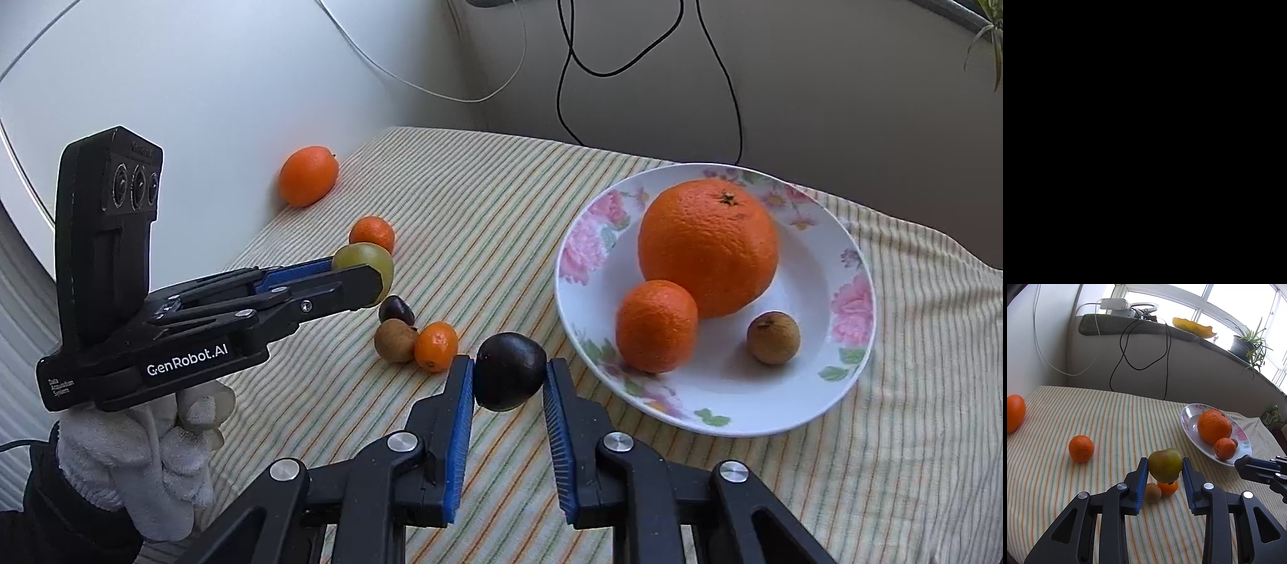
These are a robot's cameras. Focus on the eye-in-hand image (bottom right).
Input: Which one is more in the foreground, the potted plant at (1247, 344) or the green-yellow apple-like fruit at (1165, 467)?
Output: The green-yellow apple-like fruit
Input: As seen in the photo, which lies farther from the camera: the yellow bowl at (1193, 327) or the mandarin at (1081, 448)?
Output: The yellow bowl
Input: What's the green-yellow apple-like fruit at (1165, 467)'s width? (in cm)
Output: 3.0 cm
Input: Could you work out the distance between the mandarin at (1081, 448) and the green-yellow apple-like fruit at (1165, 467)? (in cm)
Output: 11.2 cm
